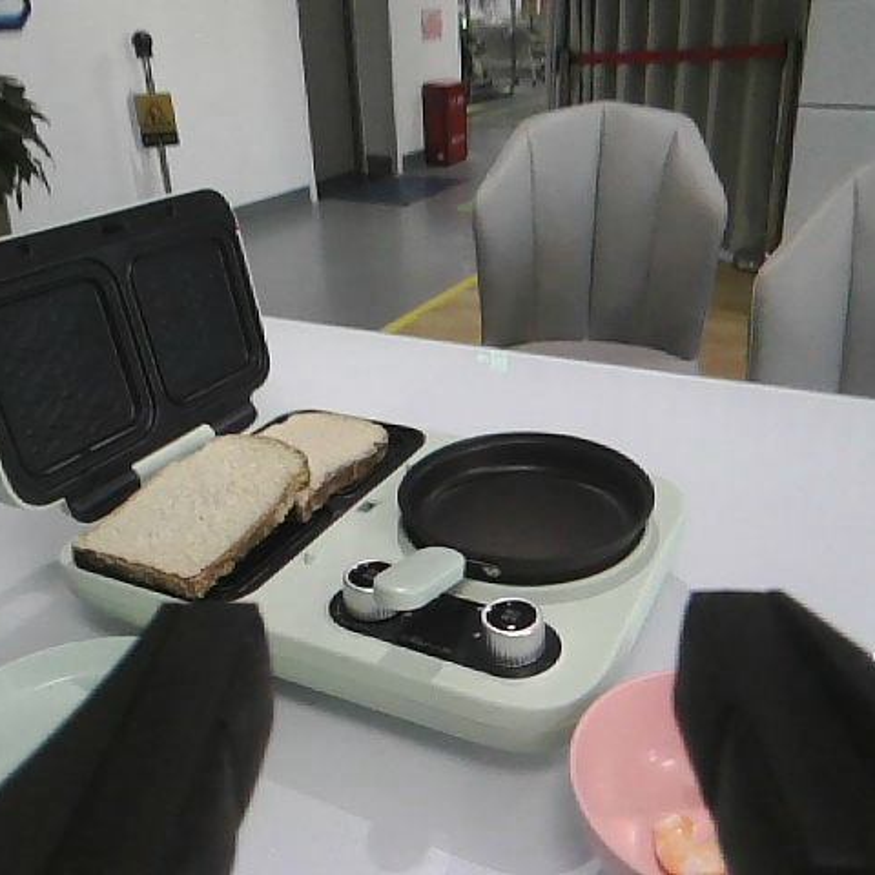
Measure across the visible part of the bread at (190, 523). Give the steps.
Physical size: about 13.6 cm
Edge pixels: (125, 578), (287, 445)
Apparent size = sqrt((287 - 125)^2 + (578 - 445)^2) = 210 px
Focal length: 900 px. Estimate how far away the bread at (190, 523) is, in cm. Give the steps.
Distance from the camera = focal length * physical size / apparent size = 900 * 13.6 / 210 = 58.3 cm
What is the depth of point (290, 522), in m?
0.590
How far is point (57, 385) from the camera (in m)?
0.583
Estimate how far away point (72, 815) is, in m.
0.075
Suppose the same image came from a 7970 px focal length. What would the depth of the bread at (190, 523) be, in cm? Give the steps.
Distance from the camera = focal length * physical size / apparent size = 7970 * 13.6 / 210 = 516.2 cm
